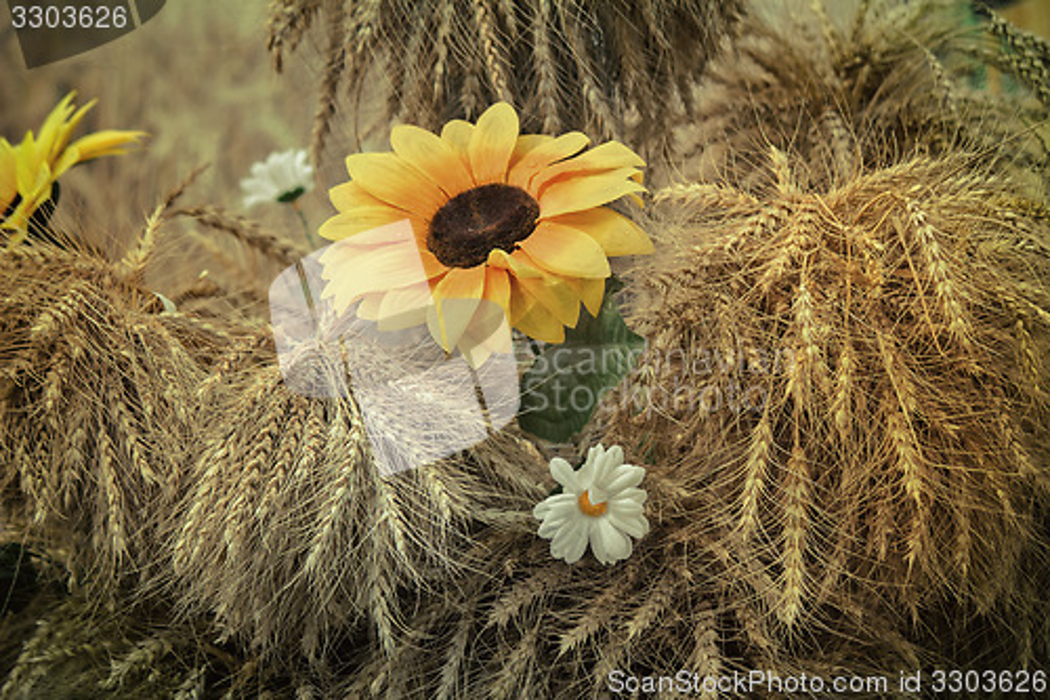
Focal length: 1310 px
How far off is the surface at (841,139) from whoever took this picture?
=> about 895mm
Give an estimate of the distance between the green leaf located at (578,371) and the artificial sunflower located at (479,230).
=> about 108mm
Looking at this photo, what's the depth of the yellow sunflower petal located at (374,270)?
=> about 703mm
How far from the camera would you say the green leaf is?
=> about 760mm
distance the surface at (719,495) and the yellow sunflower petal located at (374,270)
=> about 250mm
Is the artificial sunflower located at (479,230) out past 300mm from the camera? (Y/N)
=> Y
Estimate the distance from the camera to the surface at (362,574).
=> about 748mm
